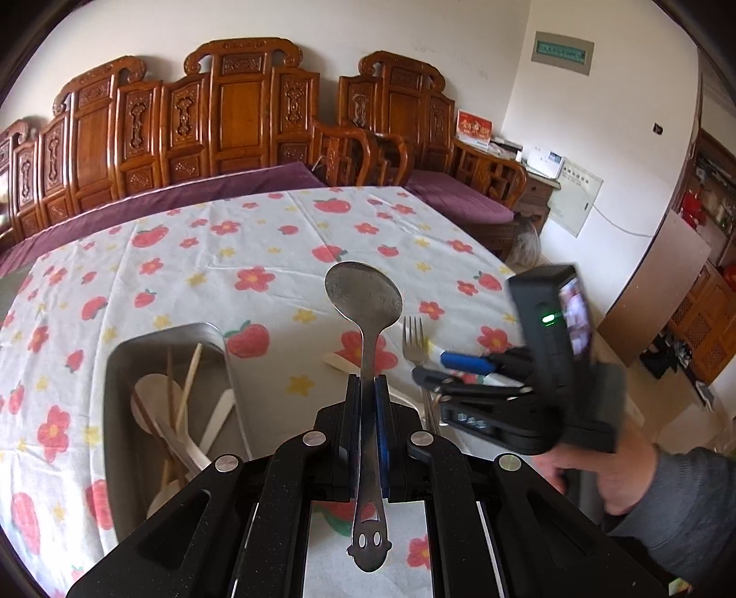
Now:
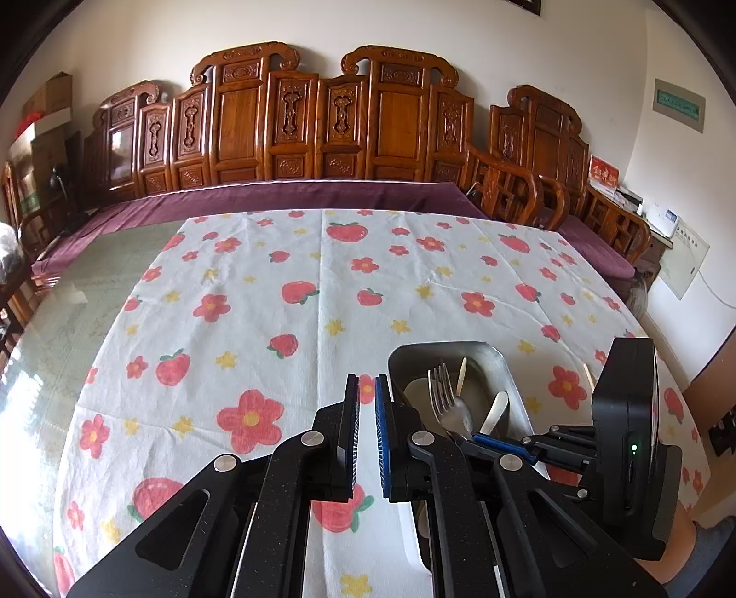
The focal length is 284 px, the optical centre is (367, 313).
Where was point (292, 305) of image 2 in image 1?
[86, 322]
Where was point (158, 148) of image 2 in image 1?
[28, 188]
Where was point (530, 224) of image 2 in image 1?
[365, 184]
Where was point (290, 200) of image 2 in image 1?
[133, 215]
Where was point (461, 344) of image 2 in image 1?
[181, 329]
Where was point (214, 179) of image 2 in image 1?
[76, 208]
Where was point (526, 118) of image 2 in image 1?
[379, 83]
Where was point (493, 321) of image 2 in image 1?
[267, 294]
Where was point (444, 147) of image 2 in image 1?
[288, 127]
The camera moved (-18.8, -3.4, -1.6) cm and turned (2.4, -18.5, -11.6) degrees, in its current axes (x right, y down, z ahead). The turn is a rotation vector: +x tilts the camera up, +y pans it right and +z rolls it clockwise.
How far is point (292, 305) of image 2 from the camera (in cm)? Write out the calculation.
Same point in image 1: (86, 322)
Lens distortion: too large to triangulate
Estimated depth ≈ 36.9 cm
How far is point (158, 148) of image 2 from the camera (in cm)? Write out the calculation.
Same point in image 1: (28, 188)
Lens distortion: too large to triangulate
Estimated depth ≈ 90.2 cm
